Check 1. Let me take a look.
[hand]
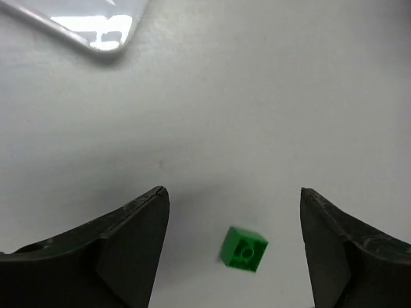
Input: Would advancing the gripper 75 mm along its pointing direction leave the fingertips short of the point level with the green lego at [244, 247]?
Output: No
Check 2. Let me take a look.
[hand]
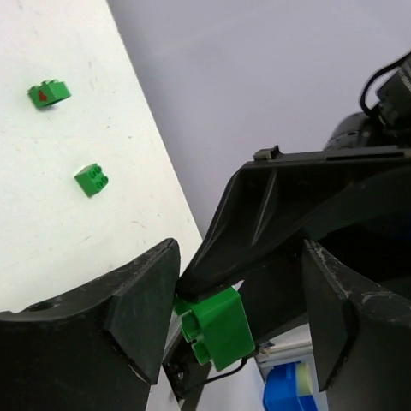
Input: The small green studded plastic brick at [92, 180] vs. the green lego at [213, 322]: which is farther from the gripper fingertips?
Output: The small green studded plastic brick
